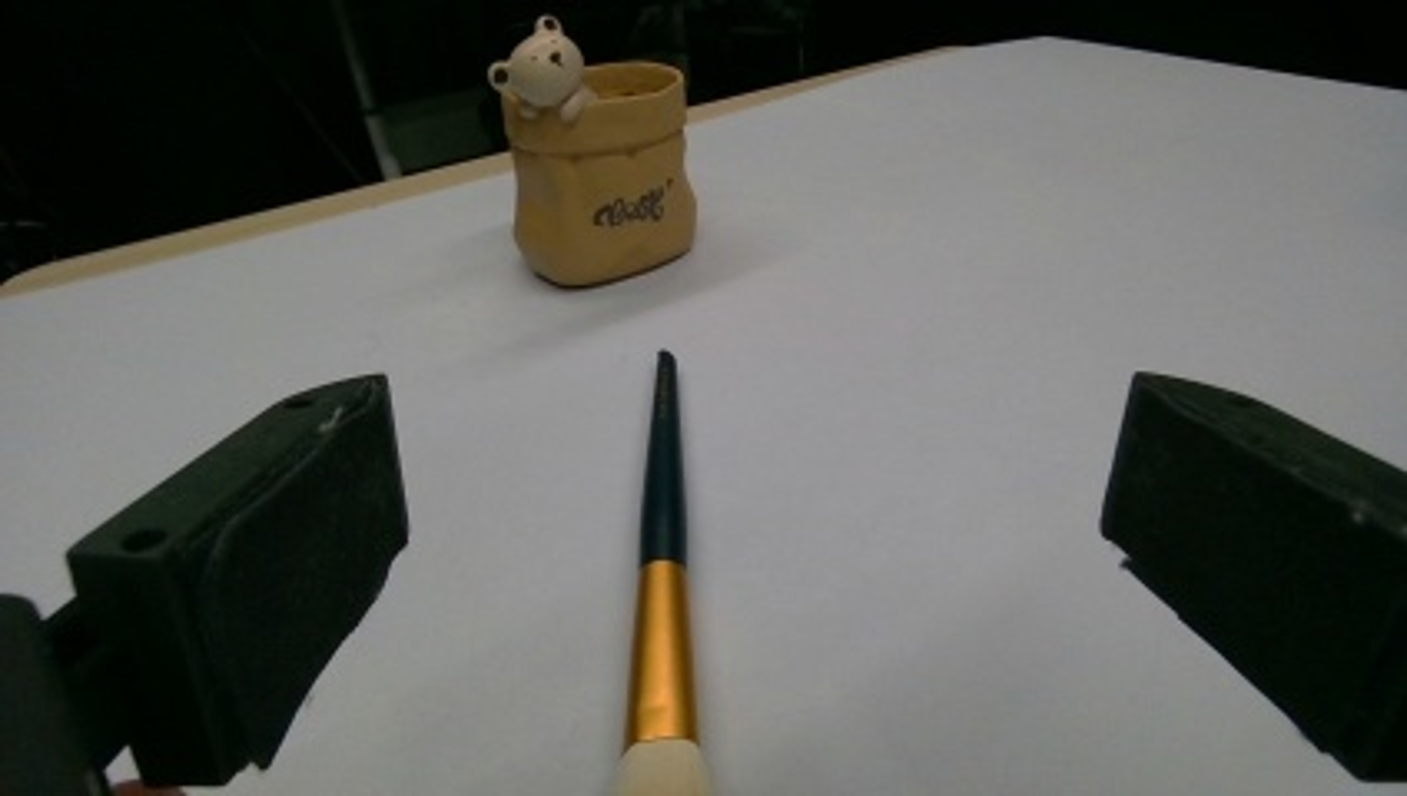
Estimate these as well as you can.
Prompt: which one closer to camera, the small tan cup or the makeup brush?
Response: the makeup brush

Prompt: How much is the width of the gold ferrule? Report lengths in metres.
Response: 0.013 meters

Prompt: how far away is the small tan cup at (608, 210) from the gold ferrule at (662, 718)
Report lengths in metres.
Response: 0.211 meters

